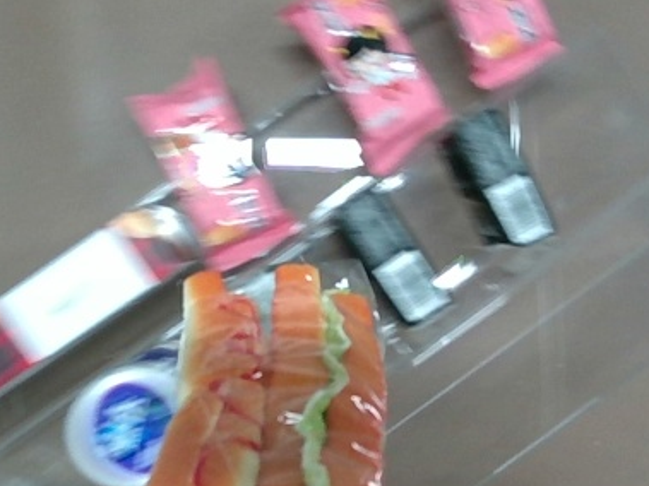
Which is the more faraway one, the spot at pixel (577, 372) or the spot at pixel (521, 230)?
the spot at pixel (577, 372)
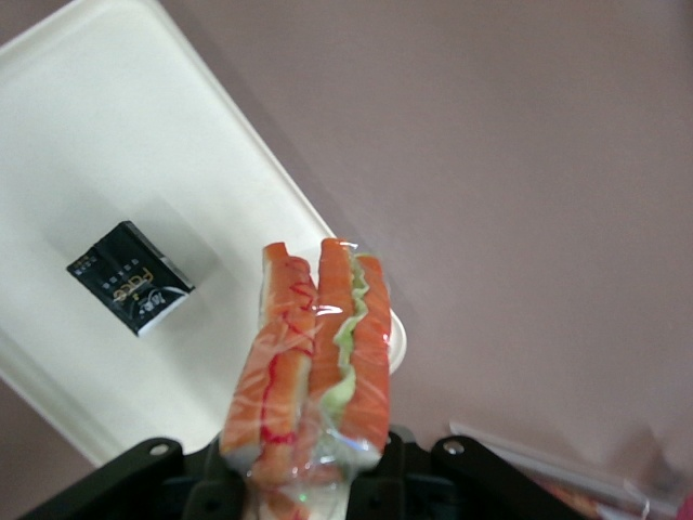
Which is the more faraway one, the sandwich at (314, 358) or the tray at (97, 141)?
the tray
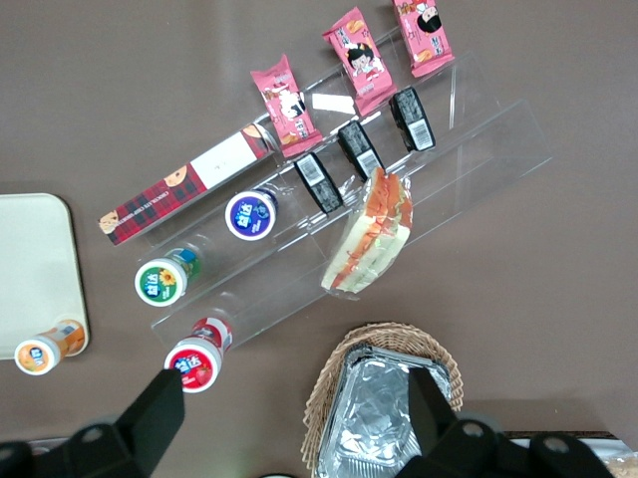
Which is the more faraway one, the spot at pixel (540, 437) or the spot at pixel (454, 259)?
the spot at pixel (454, 259)
